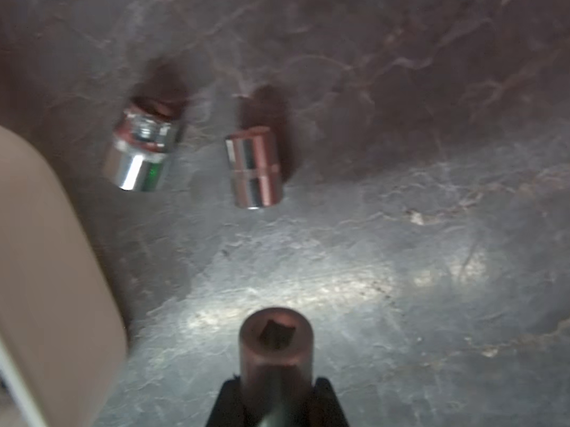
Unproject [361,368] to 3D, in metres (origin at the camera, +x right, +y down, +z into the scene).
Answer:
(0.035, 0.067, 0.170)

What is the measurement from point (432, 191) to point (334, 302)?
61 millimetres

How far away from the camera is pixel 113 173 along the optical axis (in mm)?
133

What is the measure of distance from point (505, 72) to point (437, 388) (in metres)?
0.127

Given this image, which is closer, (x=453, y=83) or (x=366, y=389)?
(x=453, y=83)

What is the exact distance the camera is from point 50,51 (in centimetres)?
14.5

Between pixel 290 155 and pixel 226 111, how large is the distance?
0.030 m

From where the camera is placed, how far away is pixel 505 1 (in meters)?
0.114

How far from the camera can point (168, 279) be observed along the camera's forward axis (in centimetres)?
17.3

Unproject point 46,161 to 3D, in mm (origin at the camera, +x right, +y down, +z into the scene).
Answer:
(-112, -23, 163)

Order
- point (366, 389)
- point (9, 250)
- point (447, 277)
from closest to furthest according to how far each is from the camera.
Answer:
point (9, 250) < point (447, 277) < point (366, 389)

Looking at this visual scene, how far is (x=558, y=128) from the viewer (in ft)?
0.406

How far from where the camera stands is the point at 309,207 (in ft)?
0.487

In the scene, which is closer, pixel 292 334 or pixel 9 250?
pixel 292 334

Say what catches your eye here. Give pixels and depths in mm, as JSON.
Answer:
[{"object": "held socket", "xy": [276, 344], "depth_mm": 78}]

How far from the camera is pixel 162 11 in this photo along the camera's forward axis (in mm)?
132

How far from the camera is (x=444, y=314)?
15.4cm
